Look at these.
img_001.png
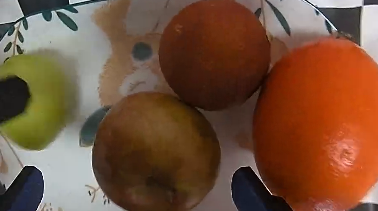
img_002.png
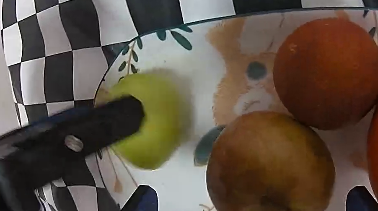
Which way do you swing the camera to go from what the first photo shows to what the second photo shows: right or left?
left
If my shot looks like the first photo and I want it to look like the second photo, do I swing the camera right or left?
left
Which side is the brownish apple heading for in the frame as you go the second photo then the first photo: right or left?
left
